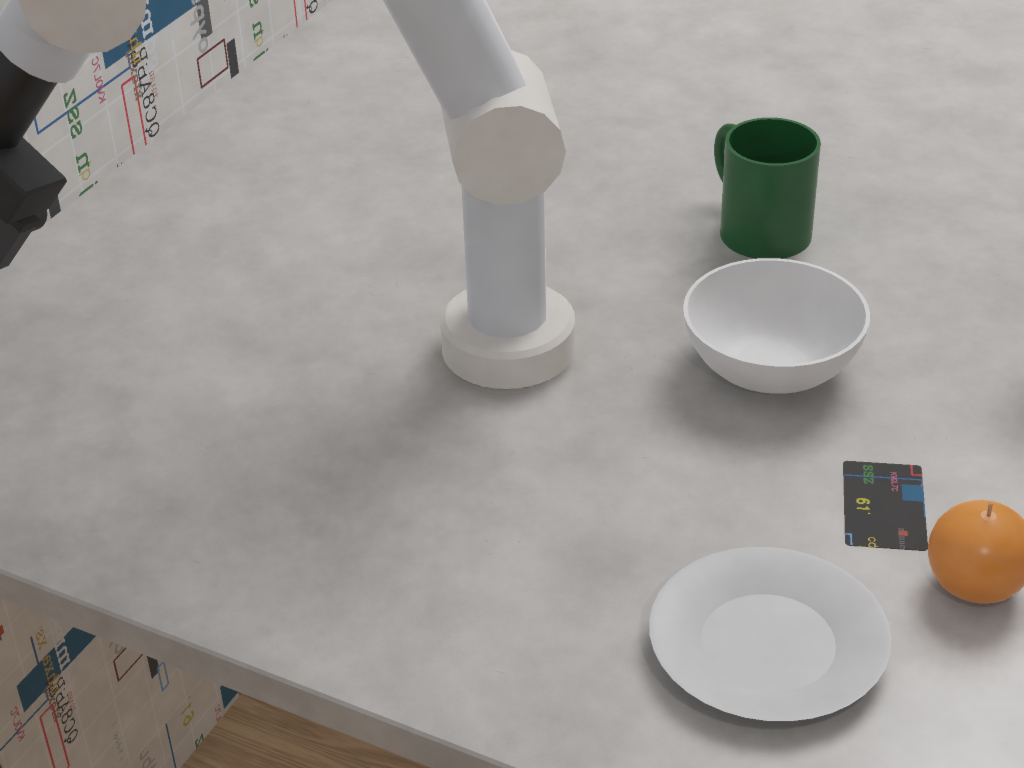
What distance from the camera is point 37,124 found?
57.63 inches

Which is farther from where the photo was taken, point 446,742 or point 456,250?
point 456,250

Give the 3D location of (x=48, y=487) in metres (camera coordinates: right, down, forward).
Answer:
(-0.324, 0.072, 1.238)

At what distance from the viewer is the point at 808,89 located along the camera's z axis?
1.657 m

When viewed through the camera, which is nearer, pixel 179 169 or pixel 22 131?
pixel 22 131

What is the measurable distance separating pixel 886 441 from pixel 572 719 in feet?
1.117

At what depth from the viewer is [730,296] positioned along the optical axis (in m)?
1.348

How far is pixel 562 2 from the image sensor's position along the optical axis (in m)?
1.813

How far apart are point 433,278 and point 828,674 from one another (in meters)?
0.508

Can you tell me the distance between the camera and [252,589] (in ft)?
3.783

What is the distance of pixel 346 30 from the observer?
5.825 feet

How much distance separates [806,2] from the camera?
179.9 centimetres

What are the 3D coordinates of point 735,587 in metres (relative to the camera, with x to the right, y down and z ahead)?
(0.143, 0.130, 1.133)

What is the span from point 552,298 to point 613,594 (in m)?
0.285

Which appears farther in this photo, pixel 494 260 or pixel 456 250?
pixel 456 250

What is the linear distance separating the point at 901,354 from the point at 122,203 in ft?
2.205

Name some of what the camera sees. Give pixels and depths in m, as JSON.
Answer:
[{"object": "mug", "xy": [767, 192], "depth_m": 1.398}, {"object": "bowl", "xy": [775, 323], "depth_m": 1.352}]

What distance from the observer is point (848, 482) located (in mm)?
1220
